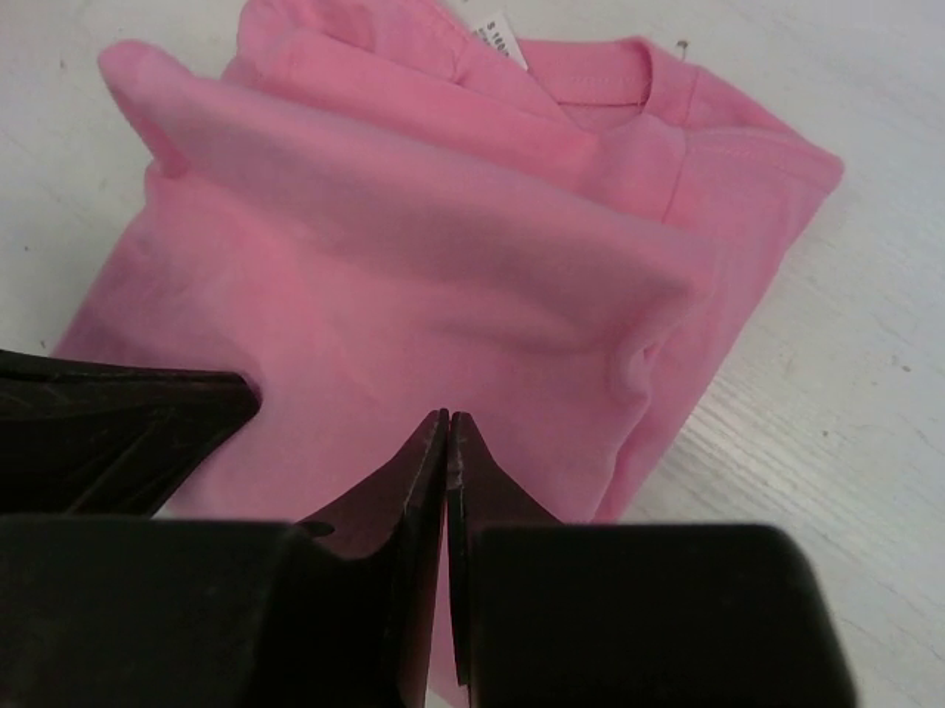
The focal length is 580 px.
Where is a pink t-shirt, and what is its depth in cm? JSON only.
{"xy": [394, 224], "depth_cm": 19.6}
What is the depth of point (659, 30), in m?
0.217
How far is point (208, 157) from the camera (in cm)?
21.0
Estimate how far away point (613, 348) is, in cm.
19.0
